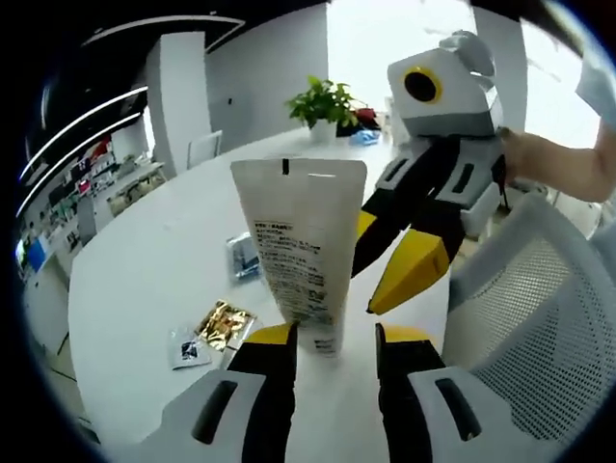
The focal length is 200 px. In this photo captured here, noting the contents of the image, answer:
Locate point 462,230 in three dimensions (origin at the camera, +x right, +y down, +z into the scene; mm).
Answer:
(77, -1, 81)

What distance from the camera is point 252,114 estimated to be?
2.506 m

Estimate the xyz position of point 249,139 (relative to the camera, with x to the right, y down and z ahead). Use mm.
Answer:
(-911, -1381, 2771)

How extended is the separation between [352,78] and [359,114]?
3.520ft

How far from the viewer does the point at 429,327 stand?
17.9 centimetres

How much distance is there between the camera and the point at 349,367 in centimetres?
16.3

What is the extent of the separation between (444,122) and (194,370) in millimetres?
326

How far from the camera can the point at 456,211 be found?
79mm

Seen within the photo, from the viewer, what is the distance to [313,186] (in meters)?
0.064

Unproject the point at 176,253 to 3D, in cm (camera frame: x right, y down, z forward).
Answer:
(-26.6, 4.1, 34.8)

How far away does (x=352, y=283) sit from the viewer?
0.251m

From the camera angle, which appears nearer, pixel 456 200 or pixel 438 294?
pixel 456 200

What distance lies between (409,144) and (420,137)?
0.038ft

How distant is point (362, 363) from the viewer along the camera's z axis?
0.165 meters

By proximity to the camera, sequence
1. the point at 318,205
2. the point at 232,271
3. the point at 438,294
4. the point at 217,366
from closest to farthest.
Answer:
the point at 318,205 → the point at 217,366 → the point at 438,294 → the point at 232,271

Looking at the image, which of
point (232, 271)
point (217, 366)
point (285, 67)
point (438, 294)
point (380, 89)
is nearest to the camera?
point (217, 366)

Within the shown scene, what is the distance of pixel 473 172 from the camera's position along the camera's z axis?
81 millimetres

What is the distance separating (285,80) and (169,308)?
2714mm

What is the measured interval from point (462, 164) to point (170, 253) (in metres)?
0.467

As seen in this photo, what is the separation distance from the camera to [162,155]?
7.005 ft

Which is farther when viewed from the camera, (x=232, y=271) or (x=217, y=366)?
(x=232, y=271)

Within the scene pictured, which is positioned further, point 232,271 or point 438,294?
point 232,271

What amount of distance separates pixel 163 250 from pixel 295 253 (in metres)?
0.423
